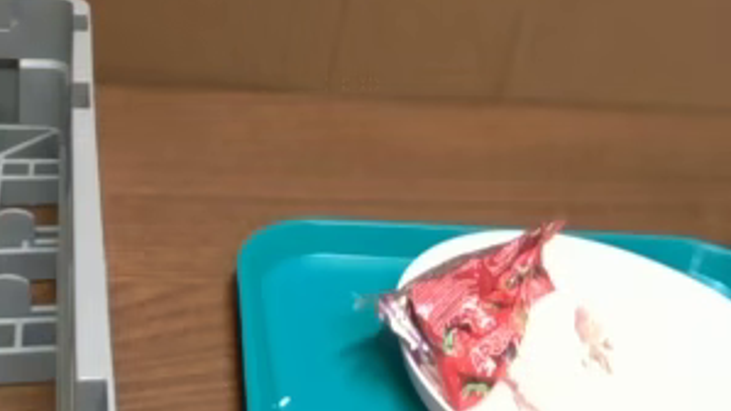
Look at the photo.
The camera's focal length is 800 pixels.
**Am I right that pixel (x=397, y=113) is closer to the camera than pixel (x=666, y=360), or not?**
No.

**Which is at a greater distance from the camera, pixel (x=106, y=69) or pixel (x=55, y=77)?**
Pixel (x=106, y=69).

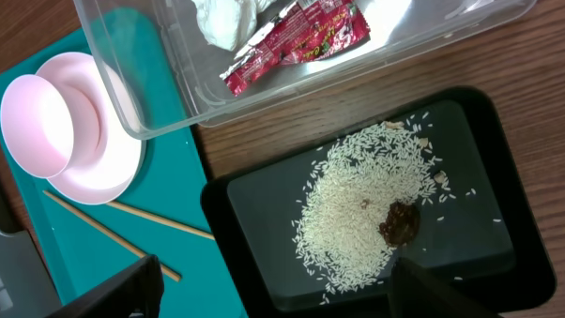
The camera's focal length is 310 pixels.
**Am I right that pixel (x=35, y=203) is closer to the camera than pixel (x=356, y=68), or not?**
No.

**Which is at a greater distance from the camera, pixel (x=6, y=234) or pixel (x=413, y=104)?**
Pixel (x=6, y=234).

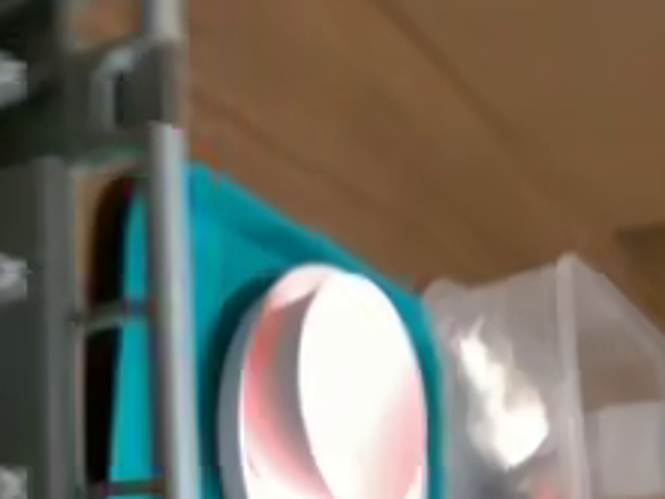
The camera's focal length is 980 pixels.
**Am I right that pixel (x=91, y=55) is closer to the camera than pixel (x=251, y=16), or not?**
Yes.

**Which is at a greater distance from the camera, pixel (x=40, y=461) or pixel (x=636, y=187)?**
Pixel (x=636, y=187).

